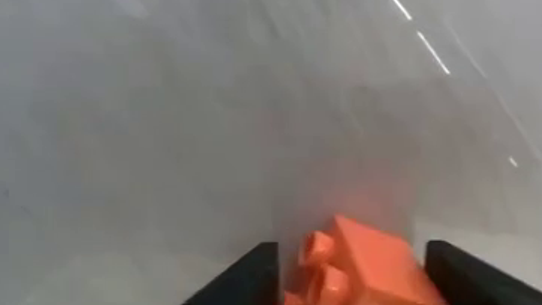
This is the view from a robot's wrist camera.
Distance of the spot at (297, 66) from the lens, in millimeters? ~107 mm
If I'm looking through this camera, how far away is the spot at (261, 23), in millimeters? ~105 mm
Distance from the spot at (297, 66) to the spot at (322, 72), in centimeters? ~0.6 cm
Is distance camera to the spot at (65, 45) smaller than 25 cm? yes
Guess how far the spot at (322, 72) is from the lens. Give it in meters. ~0.108 m
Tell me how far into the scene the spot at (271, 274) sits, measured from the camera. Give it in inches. ~3.5 in
